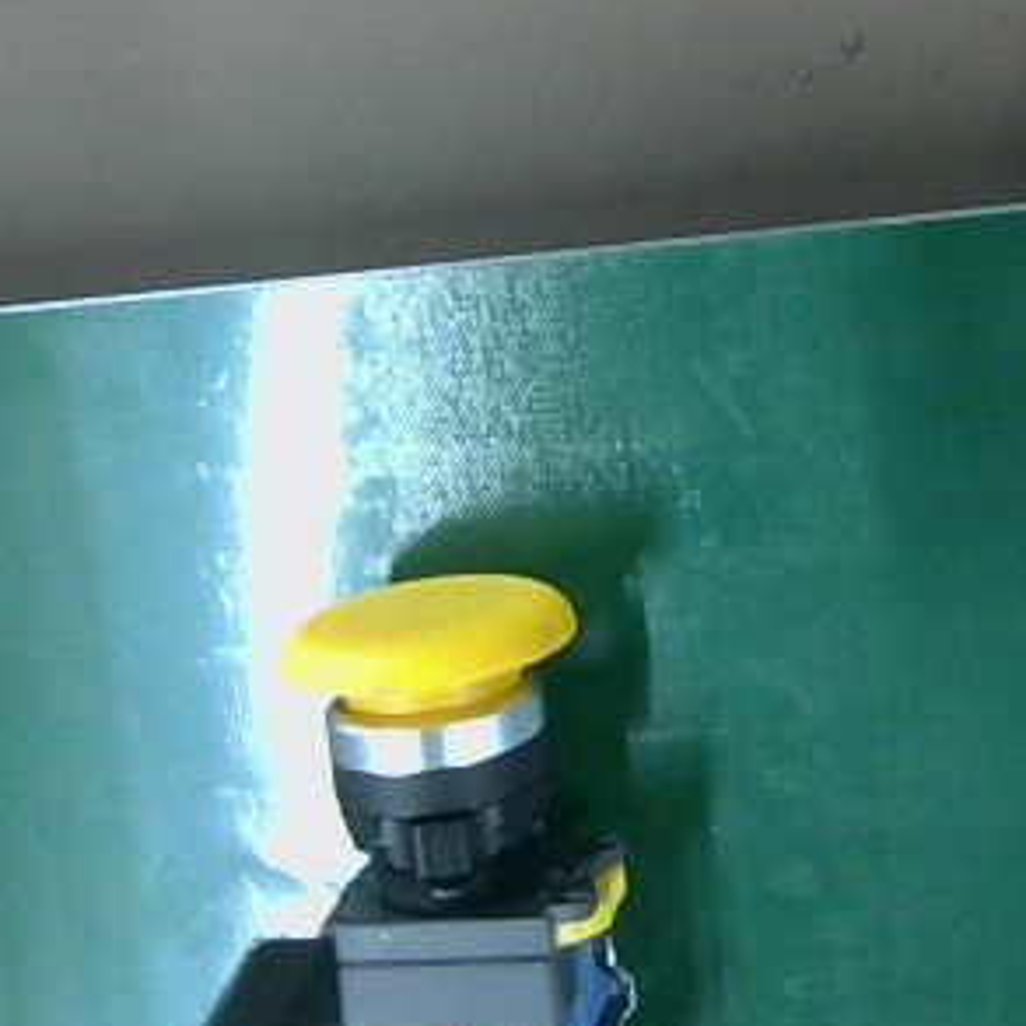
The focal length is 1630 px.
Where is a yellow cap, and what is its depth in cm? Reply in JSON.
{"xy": [432, 642], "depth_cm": 21.3}
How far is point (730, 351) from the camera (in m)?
0.225
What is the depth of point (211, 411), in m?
0.239
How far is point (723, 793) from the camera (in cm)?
23.2
